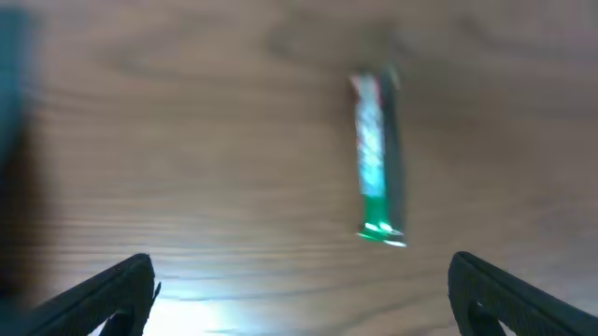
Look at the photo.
1. Is it more than 0.2 m from the camera to the table at (234, 168)? Return a boolean.
true
2. Please tell me the depth of the spot at pixel (526, 175) as seen from the camera. Answer in m. Tell me briefly.
Looks like 0.265 m.
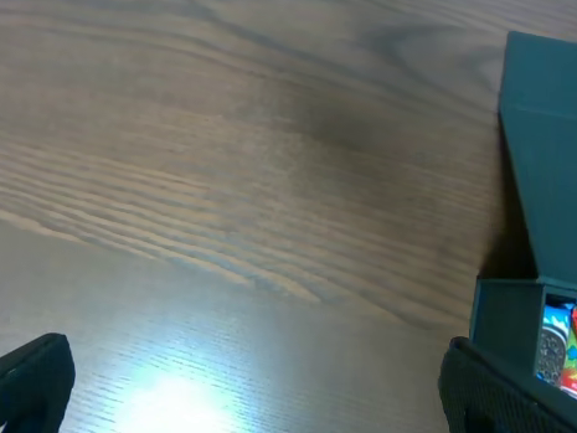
3. Is it more than 0.5 m from the camera to the container at (499, 315)? Return a boolean.
false
4. Please tell me the depth of the spot at pixel (65, 284) as seen from the camera. Answer in m. Tell me briefly.
Looks like 0.342 m.
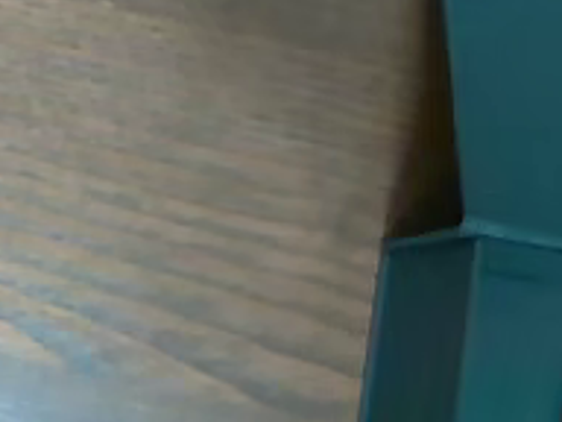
5. Is it more than 0.2 m from the camera to the spot at pixel (504, 253)? Return a boolean.
true
6. Please tell me the depth of the spot at pixel (384, 329) as seen from the camera. Answer in m. Tell me briefly.
Looks like 0.379 m.
